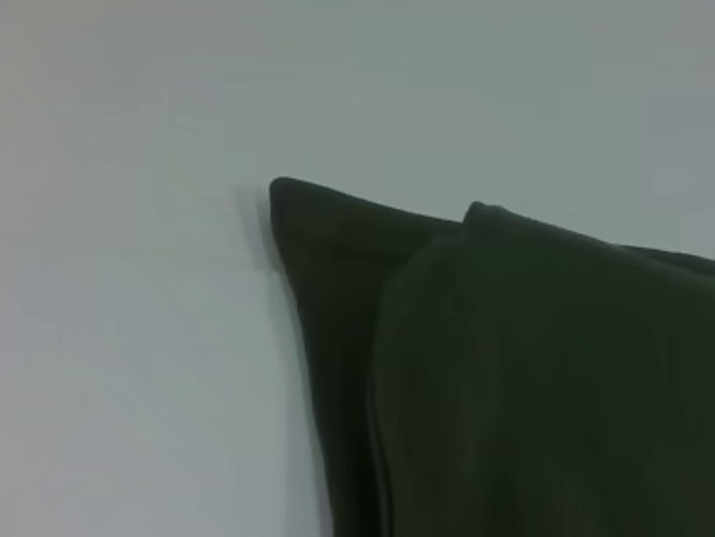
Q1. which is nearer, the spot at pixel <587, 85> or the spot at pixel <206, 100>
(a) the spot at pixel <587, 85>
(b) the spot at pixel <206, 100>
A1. b

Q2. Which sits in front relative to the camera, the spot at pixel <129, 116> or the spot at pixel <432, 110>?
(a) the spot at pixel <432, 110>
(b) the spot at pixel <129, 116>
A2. b

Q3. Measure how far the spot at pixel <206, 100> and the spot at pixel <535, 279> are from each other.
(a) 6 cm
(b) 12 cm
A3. b

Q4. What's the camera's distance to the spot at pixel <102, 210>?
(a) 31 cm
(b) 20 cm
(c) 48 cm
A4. a

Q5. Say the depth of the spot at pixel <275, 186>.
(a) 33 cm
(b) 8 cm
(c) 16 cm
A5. a

